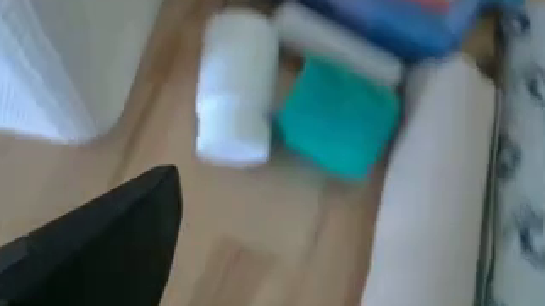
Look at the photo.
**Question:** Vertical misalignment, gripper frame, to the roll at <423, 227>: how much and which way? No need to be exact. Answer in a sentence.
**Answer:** In the gripper frame, the vertical correction needed to align with the roll at <423, 227> is 10 centimetres down.

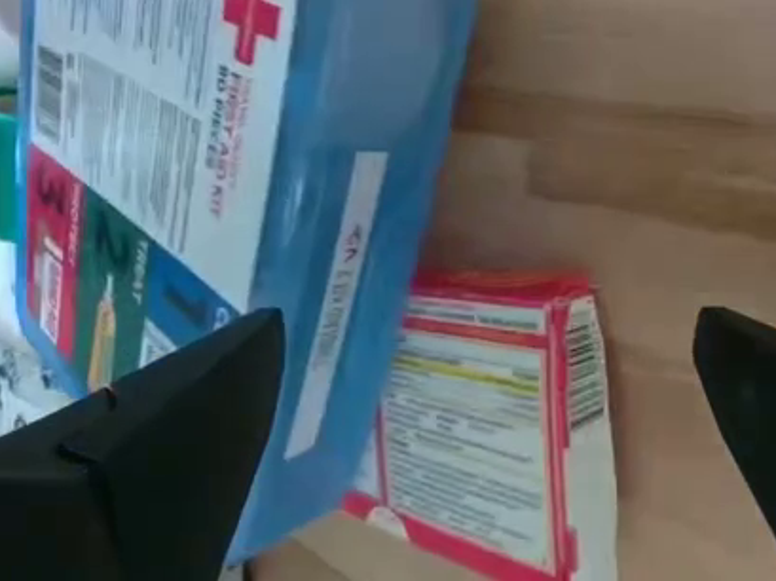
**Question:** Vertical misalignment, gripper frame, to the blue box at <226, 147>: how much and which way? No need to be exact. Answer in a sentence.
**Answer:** In the gripper frame, the vertical correction needed to align with the blue box at <226, 147> is 3 centimetres up.

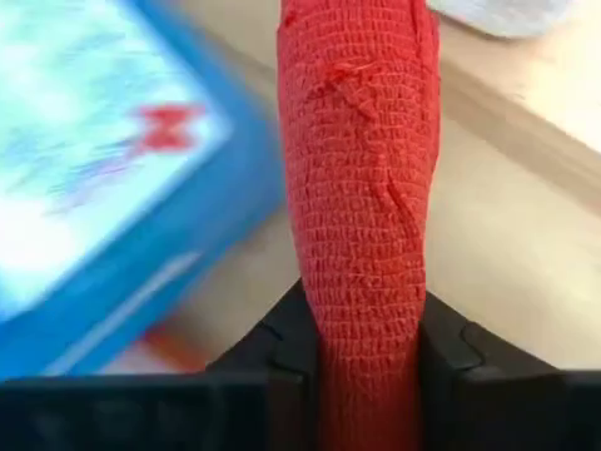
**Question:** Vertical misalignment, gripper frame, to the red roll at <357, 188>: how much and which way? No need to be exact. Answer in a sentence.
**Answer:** In the gripper frame, the vertical correction needed to align with the red roll is 4 centimetres up.

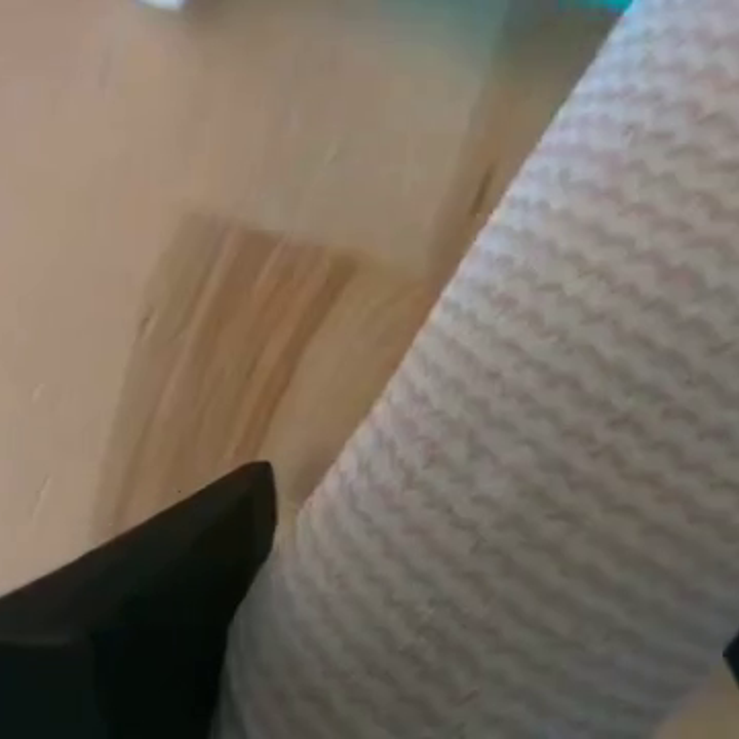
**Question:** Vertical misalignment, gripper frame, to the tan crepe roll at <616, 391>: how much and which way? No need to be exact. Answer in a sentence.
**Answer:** In the gripper frame, the vertical correction needed to align with the tan crepe roll at <616, 391> is 3 centimetres up.

